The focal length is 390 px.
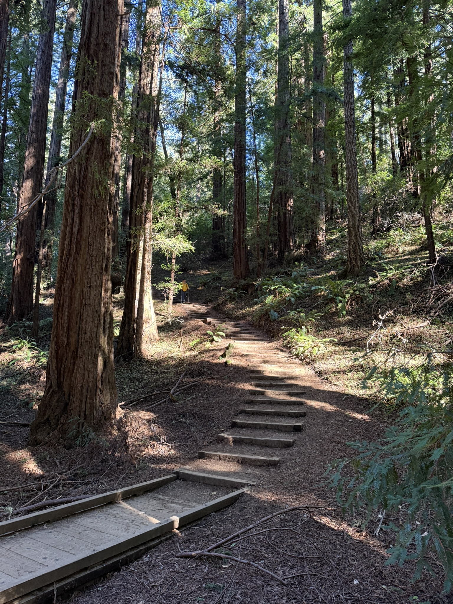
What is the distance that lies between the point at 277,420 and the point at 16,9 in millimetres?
11558

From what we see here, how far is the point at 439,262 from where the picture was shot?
32.2 ft

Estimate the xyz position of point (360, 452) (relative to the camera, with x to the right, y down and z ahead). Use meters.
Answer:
(1.76, 1.98, 5.13)

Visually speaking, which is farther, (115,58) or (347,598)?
(115,58)

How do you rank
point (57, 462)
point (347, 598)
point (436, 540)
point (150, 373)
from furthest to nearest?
point (150, 373) → point (57, 462) → point (347, 598) → point (436, 540)

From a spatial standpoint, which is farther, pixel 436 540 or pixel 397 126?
pixel 397 126

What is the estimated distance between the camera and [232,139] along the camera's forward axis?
709 inches

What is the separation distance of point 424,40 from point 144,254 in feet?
25.1

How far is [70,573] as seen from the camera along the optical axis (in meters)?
2.78

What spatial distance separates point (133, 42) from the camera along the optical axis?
20.5 m

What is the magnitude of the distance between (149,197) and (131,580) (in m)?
9.40

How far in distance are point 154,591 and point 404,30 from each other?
5851 mm

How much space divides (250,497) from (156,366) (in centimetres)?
659

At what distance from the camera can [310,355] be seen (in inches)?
367

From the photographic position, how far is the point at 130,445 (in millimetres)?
5715

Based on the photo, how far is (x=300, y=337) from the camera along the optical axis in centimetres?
988

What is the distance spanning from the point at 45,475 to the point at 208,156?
1167 centimetres

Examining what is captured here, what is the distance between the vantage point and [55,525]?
3.62 m

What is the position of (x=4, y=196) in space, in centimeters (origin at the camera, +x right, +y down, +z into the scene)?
(-935, -445, 1650)

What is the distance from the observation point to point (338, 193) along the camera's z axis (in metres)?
20.1

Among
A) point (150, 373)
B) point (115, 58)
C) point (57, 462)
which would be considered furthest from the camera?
point (150, 373)

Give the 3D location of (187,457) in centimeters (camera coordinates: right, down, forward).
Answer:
(-57, 228, 574)

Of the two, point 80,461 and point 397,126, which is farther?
point 397,126
